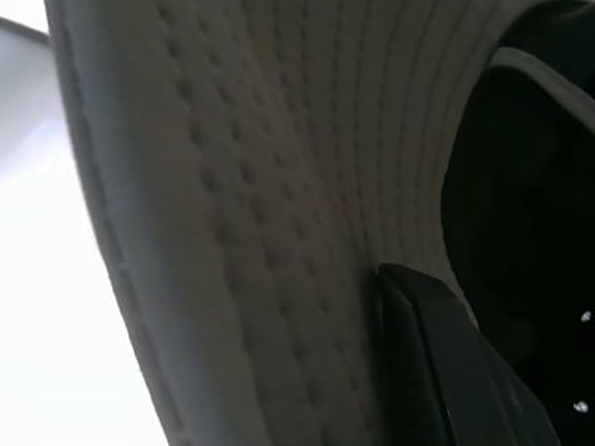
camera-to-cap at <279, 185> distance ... 6.8 cm.
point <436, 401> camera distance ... 6.2 cm.
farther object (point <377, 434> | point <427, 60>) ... Point <427, 60>.
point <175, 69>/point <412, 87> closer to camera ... Point <175, 69>.
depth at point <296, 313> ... 6.3 cm.
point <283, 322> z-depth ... 6.1 cm.
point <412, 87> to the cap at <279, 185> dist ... 6.1 cm.
